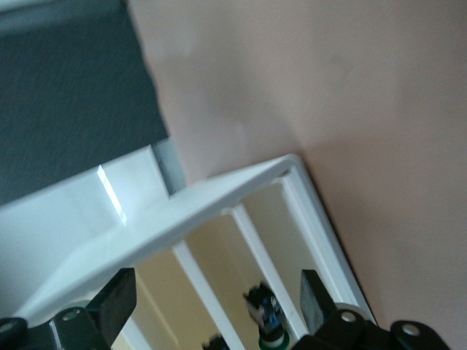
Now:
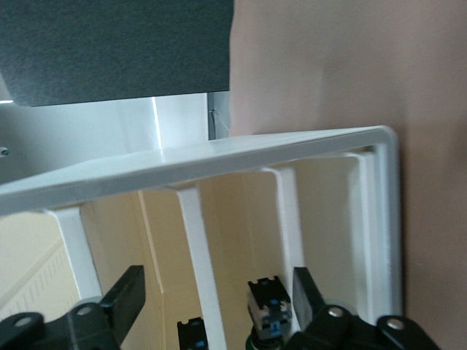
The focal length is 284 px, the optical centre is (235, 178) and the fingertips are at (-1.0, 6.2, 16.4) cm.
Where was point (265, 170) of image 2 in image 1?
[224, 211]
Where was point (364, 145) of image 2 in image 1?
[282, 171]
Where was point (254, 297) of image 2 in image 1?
[250, 303]
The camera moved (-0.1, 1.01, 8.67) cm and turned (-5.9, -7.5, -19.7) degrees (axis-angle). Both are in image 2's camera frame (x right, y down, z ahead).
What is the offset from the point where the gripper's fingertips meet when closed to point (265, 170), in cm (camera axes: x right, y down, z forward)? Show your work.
In image 1: (224, 211)
Lens distortion: small
Corrected for the turn = (224, 211) rotated by (5.9, 7.5, 19.7) degrees = (255, 183)
Parallax in y = 183 - 170 = 13 px
Pixels from centre = 183 - 178 = 5 px
Depth = (focal length * move down - pixels from centre * move ahead) / parallax = (284 * 1.01 - 5 * 8.67) / 13 = (286.84 - 43.35) / 13 = 243.49 / 13 = 18.7 cm
Right of the camera = (x - centre x) * depth / focal length = (265 - 235) * 18.7 / 284 = 2.0 cm
Down from the camera = (y - centre y) * depth / focal length = (170 - 178) * 18.7 / 284 = -0.5 cm
Offset = (right, down, depth) - fingertips = (2.0, -0.5, 18.7) - (-1.0, 6.2, 16.4) = (3.0, -6.7, 2.3) cm
Between the fingers? no
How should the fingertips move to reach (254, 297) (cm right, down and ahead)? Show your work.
In image 1: (250, 303)
Lens distortion: small
Corrected for the turn = (250, 303) rotated by (5.9, 7.5, 19.7) degrees = (249, 275)
Parallax in y = 275 - 297 = -22 px
Pixels from centre = 275 - 178 = 97 px
Depth = (focal length * move down - pixels from centre * move ahead) / parallax = (284 * 1.01 - 97 * 8.67) / (-22) = (286.84 - 840.99) / (-22) = -554.15 / (-22) = 25.2 cm
Right of the camera = (x - centre x) * depth / focal length = (254 - 235) * 25.2 / 284 = 1.7 cm
Down from the camera = (y - centre y) * depth / focal length = (297 - 178) * 25.2 / 284 = 10.6 cm
Offset = (right, down, depth) - fingertips = (1.7, 10.6, 25.2) - (-1.0, 6.2, 16.4) = (2.7, 4.4, 8.8) cm
Between the fingers? no
